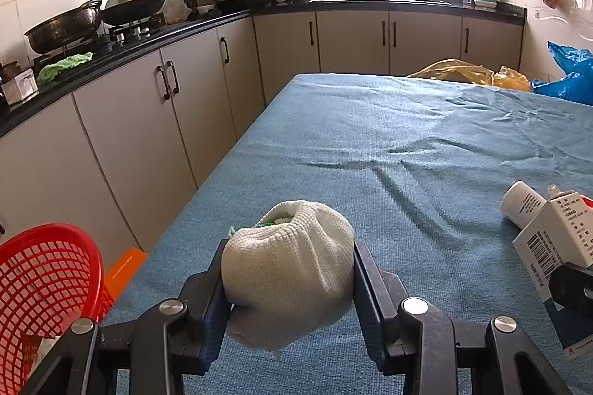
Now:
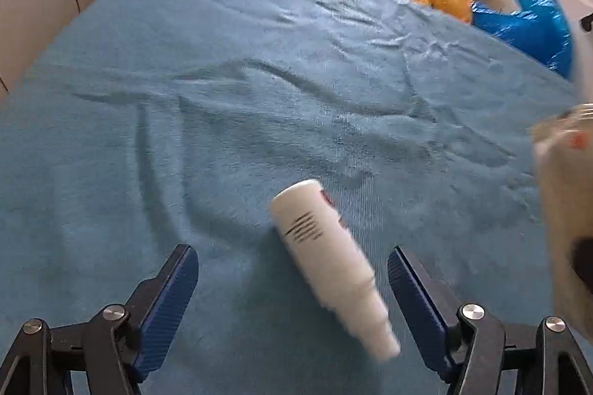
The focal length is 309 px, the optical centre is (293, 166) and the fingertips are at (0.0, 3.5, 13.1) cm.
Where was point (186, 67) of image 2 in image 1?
[389, 145]
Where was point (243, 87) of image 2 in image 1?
[439, 153]
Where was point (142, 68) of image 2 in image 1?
[354, 147]
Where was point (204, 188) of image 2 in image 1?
[451, 208]
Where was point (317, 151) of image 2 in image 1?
[501, 181]
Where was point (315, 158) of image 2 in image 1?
[502, 185]
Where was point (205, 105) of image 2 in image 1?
[423, 164]
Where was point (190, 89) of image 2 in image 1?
[406, 157]
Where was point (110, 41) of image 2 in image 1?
[311, 131]
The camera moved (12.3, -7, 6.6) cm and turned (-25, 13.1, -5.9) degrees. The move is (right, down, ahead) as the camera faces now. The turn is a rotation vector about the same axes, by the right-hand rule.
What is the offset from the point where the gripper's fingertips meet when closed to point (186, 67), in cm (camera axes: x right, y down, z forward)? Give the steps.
In image 1: (389, 145)
Lens distortion: too large to triangulate
Estimated depth ≈ 21.9 cm
Right of the camera ≈ -8.2 cm
Down from the camera ≈ -7.6 cm
Offset = (right, down, depth) - fingertips = (-8.2, -7.6, 21.9) - (0.0, 3.5, 13.1) = (-8.2, -11.1, 8.8) cm
Would the fingertips close on that exact spot? no
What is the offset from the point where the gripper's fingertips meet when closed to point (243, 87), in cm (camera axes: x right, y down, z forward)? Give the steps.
In image 1: (439, 153)
Lens distortion: too large to triangulate
Estimated depth ≈ 21.5 cm
Right of the camera ≈ -3.6 cm
Down from the camera ≈ -5.7 cm
Offset = (right, down, depth) - fingertips = (-3.6, -5.7, 21.5) - (0.0, 3.5, 13.1) = (-3.6, -9.2, 8.4) cm
Would the fingertips close on that exact spot? no
